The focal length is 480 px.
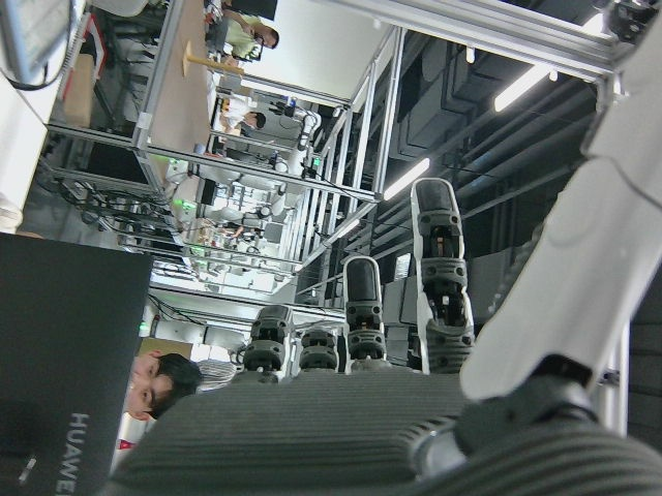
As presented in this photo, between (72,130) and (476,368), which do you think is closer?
(476,368)

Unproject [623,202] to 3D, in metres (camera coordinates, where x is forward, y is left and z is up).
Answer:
(0.070, -0.043, 0.007)

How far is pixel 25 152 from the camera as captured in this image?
3.522 feet

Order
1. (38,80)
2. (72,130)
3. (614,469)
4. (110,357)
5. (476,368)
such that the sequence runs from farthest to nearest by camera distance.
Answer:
(72,130) → (38,80) → (110,357) → (476,368) → (614,469)

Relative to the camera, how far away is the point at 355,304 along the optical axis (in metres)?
0.228

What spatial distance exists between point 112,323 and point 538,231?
62.9 centimetres

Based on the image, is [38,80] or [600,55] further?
[38,80]

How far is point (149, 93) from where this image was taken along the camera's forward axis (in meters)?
2.210

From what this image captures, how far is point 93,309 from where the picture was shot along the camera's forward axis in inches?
24.16

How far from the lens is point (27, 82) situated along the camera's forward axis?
3.285ft

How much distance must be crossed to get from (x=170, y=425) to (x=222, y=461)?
0.014m

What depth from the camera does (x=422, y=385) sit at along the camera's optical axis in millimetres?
97

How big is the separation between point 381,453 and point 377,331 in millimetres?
144

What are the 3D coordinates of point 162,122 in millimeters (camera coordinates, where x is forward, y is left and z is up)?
(2447, 866, 657)

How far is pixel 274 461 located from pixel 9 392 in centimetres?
66.0

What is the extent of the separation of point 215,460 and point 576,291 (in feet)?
0.206

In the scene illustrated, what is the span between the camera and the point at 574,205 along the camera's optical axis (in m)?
0.076

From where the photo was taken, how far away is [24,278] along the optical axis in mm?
607

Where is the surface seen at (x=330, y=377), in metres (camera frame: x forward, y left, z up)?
(0.100, 0.000, -0.026)

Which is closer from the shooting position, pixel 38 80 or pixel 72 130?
pixel 38 80

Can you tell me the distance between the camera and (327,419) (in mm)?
85

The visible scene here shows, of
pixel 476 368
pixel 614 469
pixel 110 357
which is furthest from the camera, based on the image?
pixel 110 357
